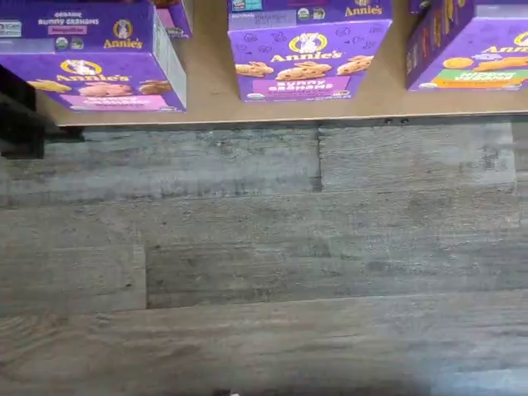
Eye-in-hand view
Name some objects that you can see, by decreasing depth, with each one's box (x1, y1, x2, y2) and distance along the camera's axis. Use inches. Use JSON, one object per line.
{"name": "purple cracker box", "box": [407, 0, 528, 91], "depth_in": 18.5}
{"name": "purple cracker box", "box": [228, 0, 392, 102], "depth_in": 18.0}
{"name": "purple cracker box", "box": [0, 0, 186, 111], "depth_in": 16.5}

